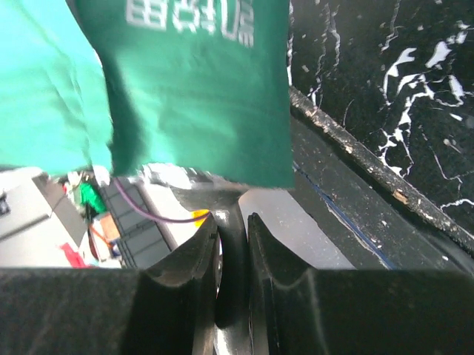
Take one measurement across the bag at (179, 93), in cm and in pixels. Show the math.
Actual size ≈ 5.6 cm
Edge pixels: (108, 93), (287, 93)
Size in pixels = 287 - 108 = 179 px
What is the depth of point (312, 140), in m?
0.30
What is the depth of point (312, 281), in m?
0.03
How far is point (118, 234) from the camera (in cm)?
240.5
